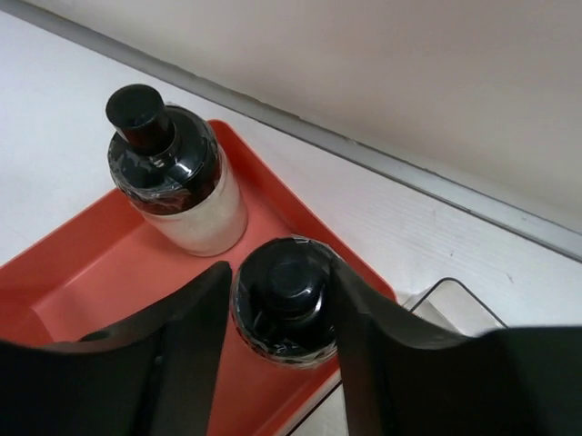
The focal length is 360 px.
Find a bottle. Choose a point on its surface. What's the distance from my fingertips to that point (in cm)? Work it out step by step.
Where the fingertips would meet: pixel (280, 267), depth ≈ 14.9 cm
Bottle: pixel (168, 163), depth ≈ 17.8 cm
Forward = object depth - fingertip depth = 17.8 - 14.9 = 2.9 cm
Right of the fingertips ≈ -5.6 cm
Down from the fingertips ≈ -4.8 cm
Straight-line distance = √(forward² + right² + down²) = √(2.9² + (-5.6)² + (-4.8)²) = 7.9 cm
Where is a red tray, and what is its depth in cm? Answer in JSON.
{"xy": [104, 265], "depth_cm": 27.7}
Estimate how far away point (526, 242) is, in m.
0.28
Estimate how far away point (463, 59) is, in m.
0.21
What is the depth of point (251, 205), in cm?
29.2
